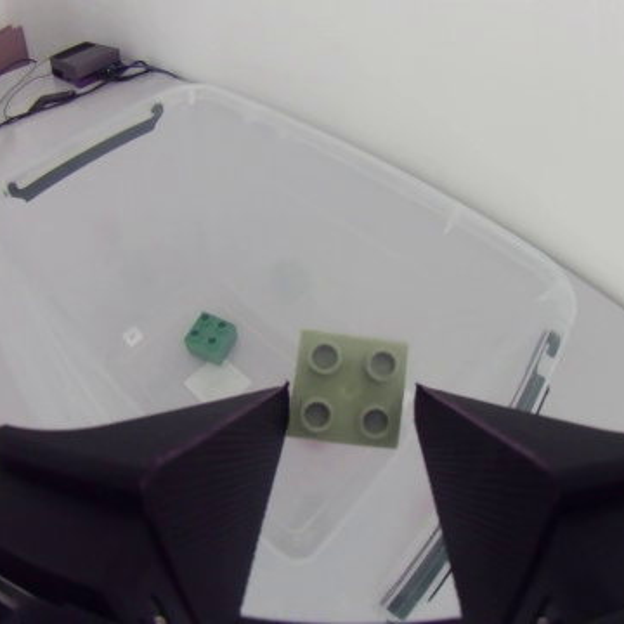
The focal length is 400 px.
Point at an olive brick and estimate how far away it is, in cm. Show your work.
Location: (351, 390)
Edge pixels: (341, 443), (354, 336)
Apparent span = √((354 − 341)² + (443 − 336)²) = 108 px
True span ≈ 3.6 cm
Depth = focal length × true span ÷ apparent span = 400 × 3.6 ÷ 108 = 13.3 cm
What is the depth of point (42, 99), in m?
0.561
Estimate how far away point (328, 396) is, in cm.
12.7
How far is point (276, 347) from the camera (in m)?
0.317
